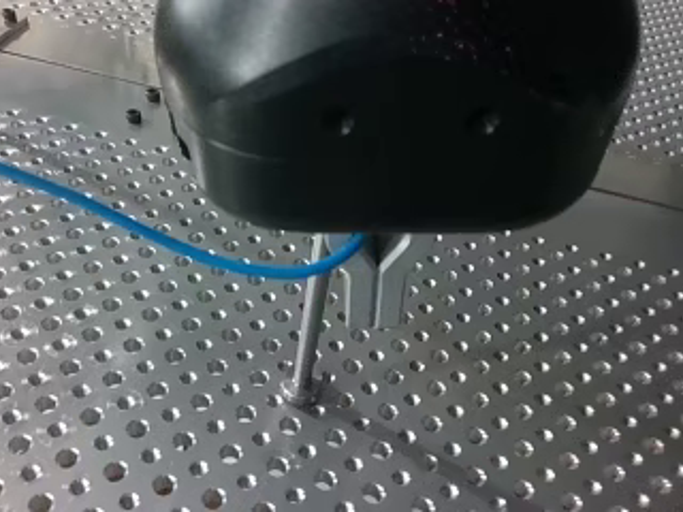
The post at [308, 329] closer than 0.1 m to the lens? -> No.
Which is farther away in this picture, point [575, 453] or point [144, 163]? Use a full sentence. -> Of the pair point [575, 453] and point [144, 163], the one farther out is point [144, 163].
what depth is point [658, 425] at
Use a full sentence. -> Judging by eye, point [658, 425] is 0.304 m from the camera.
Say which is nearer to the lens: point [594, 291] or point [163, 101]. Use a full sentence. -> Between point [163, 101] and point [594, 291], the nearer to the camera turns out to be point [594, 291].
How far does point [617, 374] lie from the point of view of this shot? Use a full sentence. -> Seen from the camera, point [617, 374] lies at a depth of 0.324 m.
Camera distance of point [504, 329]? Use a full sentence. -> Point [504, 329] sits 0.339 m from the camera.
